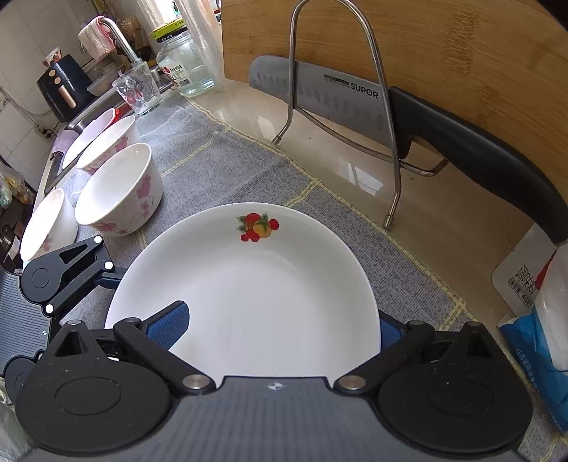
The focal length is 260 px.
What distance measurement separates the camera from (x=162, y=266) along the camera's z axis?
0.555ft

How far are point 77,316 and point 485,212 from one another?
0.401 m

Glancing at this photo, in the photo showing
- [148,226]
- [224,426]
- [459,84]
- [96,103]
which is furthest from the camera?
[96,103]

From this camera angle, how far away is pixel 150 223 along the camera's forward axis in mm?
253

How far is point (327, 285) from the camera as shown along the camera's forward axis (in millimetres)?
142

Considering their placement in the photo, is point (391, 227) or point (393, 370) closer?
point (393, 370)

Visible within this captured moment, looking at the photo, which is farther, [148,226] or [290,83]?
[148,226]

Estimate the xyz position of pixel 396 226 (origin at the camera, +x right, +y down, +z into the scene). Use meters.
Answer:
(0.089, -0.012, 0.178)

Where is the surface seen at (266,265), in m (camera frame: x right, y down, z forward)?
(-0.005, 0.015, 0.168)

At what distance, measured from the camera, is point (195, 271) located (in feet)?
0.573

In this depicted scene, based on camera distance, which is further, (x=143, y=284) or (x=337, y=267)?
(x=143, y=284)

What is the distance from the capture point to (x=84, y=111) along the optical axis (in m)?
0.816

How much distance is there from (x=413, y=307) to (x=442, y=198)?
0.313 ft

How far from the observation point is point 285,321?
14.9 cm

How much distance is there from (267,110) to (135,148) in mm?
169

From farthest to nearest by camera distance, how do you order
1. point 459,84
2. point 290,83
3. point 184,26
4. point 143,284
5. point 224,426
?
point 184,26 > point 290,83 > point 143,284 > point 459,84 > point 224,426

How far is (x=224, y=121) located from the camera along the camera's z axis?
32.2cm

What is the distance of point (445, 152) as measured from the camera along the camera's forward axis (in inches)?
4.69

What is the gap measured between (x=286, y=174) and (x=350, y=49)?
0.124 meters

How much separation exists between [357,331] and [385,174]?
144 millimetres

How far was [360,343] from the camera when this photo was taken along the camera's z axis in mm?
109

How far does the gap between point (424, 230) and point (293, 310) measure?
11.2 centimetres

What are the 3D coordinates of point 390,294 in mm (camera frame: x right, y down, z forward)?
(74, 33, 155)
